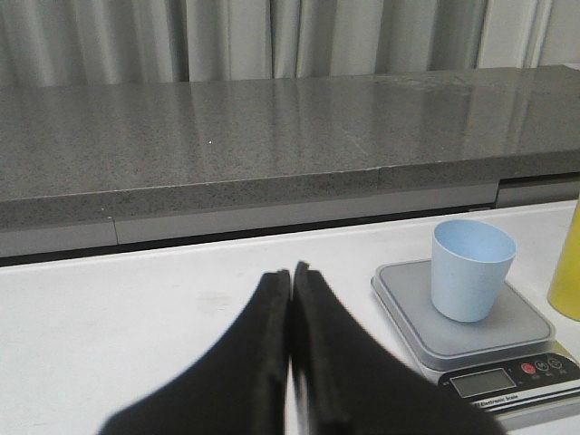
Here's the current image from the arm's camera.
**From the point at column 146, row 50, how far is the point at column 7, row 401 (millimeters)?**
908 millimeters.

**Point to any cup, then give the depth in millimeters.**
column 471, row 269, 405 millimeters

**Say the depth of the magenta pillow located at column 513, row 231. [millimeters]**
I can't tell, because I don't see any magenta pillow.

